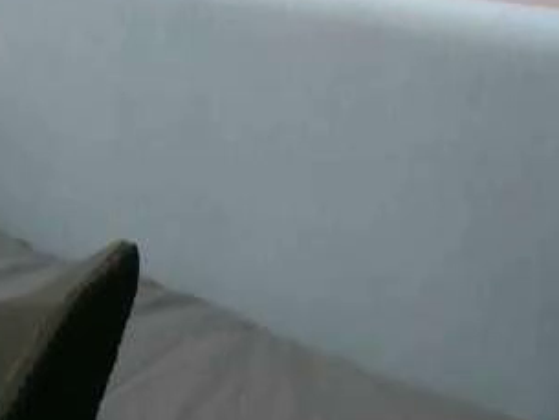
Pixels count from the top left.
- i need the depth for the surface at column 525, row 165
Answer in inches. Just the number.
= 27.3
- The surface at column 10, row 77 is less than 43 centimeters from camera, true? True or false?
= false
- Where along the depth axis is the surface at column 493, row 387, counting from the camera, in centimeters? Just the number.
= 73.3
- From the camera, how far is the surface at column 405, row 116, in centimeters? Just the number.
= 74.4
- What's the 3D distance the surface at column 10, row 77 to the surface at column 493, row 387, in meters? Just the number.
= 0.815
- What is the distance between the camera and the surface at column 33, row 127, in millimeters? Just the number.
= 991
